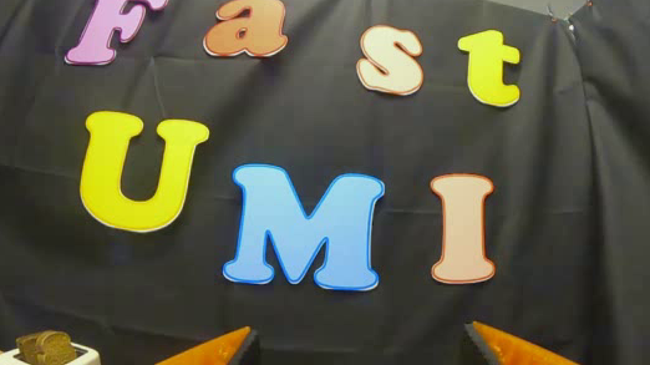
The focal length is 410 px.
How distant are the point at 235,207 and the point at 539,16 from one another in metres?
1.150

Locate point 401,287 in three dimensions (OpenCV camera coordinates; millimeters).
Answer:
(166, 265, 853)

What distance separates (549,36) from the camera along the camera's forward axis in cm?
105.2

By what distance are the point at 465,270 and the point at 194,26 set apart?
39.61 inches

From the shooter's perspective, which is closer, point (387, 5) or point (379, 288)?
point (379, 288)

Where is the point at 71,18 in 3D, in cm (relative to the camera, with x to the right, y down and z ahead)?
(-79.4, -55.0, 94.8)

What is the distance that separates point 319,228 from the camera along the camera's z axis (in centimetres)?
88.3

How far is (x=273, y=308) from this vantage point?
0.836 metres

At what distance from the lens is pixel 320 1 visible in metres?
1.034

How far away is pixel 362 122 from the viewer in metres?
0.953

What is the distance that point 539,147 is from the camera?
93.0cm

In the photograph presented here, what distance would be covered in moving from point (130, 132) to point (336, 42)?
1.969 feet

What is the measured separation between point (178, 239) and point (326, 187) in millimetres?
367

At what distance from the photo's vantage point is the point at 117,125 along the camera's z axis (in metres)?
0.909

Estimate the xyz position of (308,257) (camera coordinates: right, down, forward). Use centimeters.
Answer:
(-3.8, 18.6, 86.7)

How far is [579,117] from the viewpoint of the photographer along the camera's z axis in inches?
37.38

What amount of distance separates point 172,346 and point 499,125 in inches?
39.95

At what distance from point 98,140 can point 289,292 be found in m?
0.628

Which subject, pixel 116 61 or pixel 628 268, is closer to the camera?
pixel 628 268

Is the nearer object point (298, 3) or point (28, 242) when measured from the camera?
point (28, 242)

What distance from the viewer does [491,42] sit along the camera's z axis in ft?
3.366
